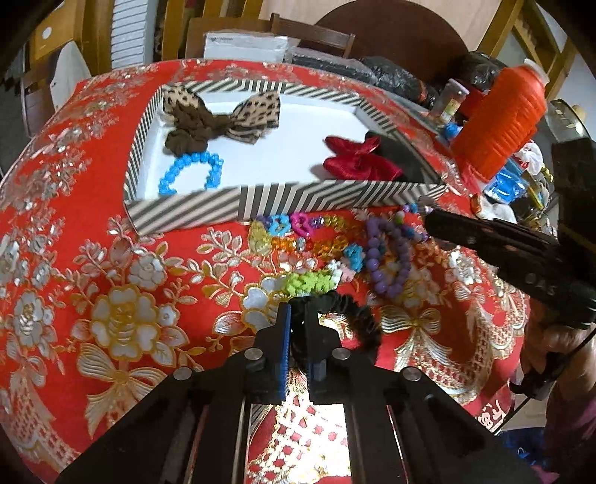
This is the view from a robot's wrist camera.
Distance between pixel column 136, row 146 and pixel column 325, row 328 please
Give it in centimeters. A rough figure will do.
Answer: 20cm
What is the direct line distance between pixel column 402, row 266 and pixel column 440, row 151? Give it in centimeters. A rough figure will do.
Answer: 38cm
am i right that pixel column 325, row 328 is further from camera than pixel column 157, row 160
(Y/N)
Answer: N
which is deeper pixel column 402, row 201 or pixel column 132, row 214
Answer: pixel column 402, row 201
